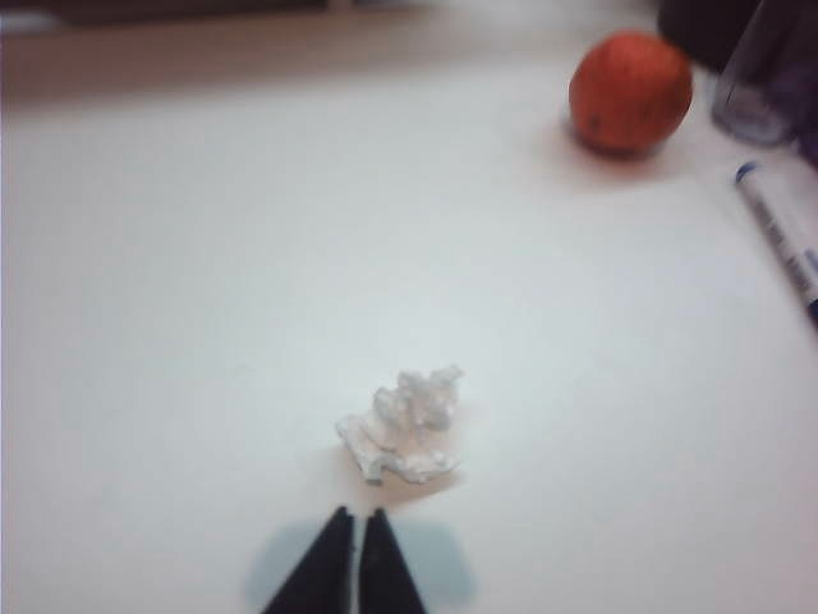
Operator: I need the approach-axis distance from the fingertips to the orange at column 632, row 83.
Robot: 12.6 in
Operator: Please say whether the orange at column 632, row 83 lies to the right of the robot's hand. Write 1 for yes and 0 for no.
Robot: 1
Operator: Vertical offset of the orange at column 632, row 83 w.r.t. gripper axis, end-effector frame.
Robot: 0.4 in up
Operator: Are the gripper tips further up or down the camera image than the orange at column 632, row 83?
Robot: down
